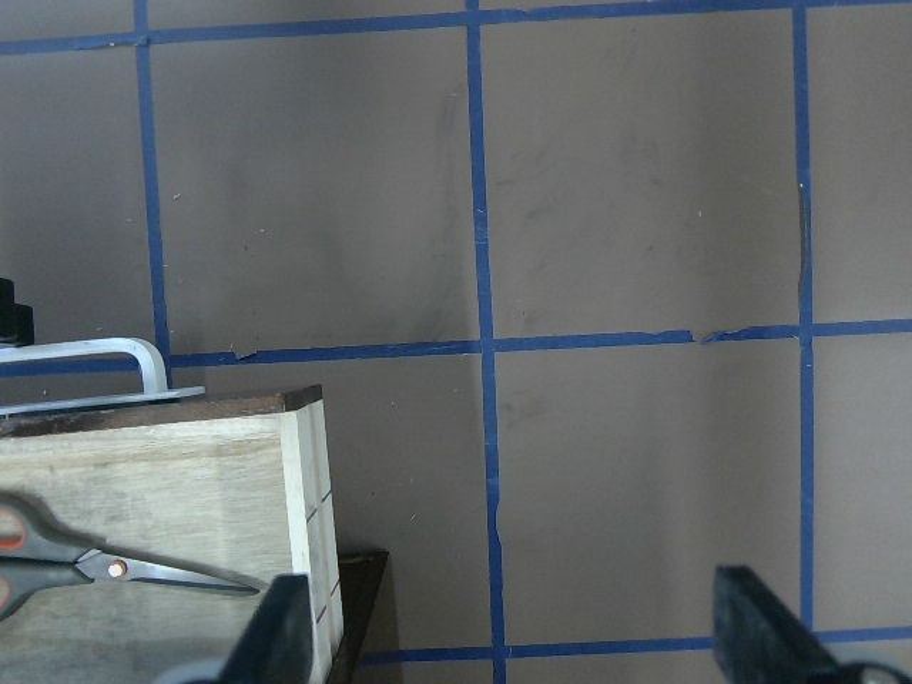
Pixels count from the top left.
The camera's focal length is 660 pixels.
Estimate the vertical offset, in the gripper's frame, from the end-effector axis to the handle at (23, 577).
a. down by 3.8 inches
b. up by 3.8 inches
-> a
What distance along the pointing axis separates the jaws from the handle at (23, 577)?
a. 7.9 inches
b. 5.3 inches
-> a
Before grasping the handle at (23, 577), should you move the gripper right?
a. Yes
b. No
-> b
